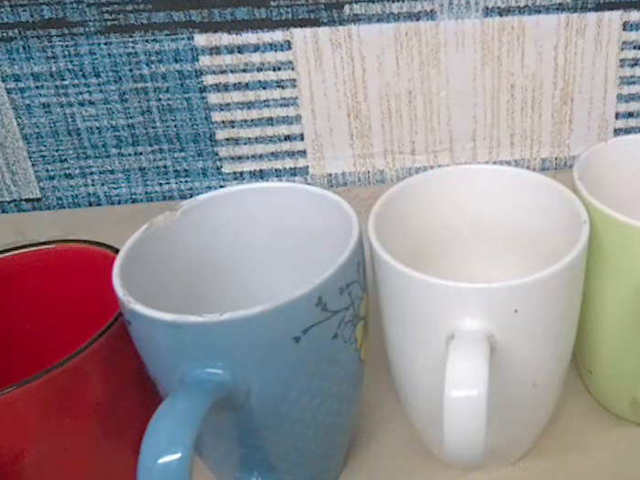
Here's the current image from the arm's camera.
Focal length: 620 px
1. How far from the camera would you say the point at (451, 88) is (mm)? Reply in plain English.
About 479 millimetres.
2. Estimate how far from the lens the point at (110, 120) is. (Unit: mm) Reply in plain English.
519 millimetres from the camera.
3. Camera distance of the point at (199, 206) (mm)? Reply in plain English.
It's about 254 millimetres away.
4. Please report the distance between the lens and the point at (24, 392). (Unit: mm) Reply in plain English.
About 214 millimetres from the camera.
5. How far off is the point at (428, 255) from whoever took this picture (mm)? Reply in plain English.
Roughly 262 millimetres from the viewpoint.
